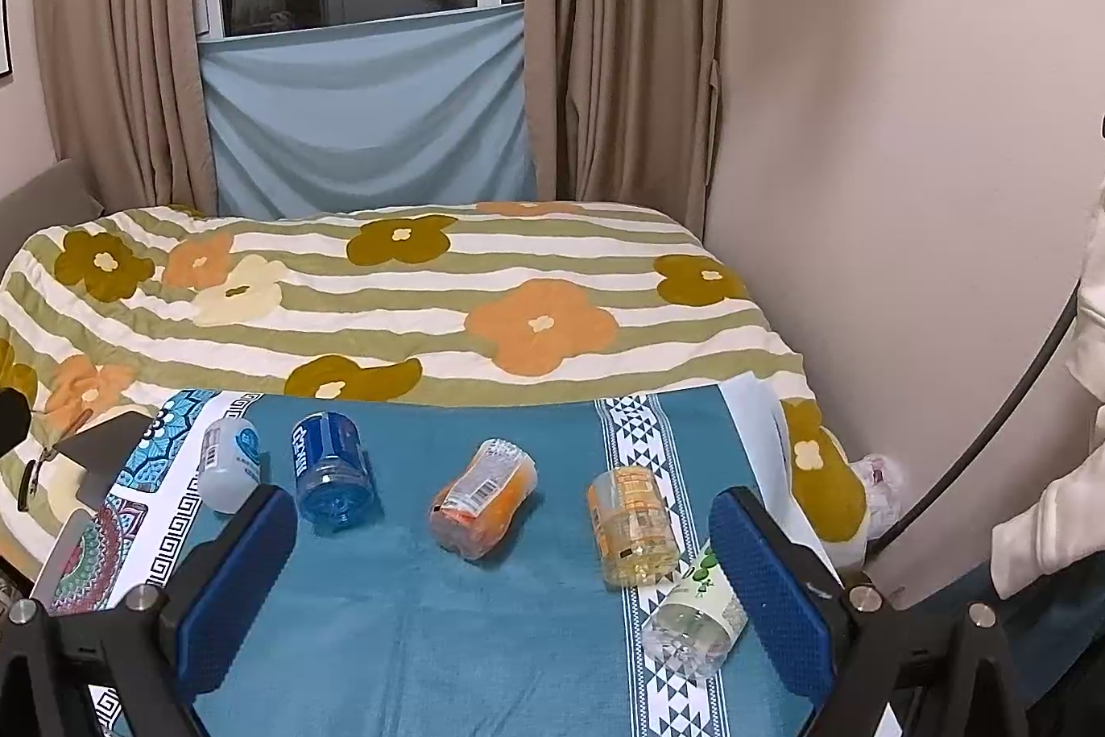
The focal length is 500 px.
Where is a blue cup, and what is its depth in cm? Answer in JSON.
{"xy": [334, 465], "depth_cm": 37.7}
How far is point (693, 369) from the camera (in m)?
0.774
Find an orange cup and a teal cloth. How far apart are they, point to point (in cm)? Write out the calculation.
Orange cup: pixel (486, 499), depth ≈ 35.7 cm
Teal cloth: pixel (465, 672), depth ≈ 29.7 cm
Offset in the image plane ≈ 11.8 cm
Depth offset = 35.7 - 29.7 = 6.0 cm
Straight-line distance = √(offset in the image plane² + depth offset²) = √(11.8² + 6.0²) = 13.2 cm
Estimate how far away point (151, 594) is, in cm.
6.1
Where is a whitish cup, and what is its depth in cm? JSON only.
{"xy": [229, 455], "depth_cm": 38.5}
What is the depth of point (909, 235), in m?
0.612
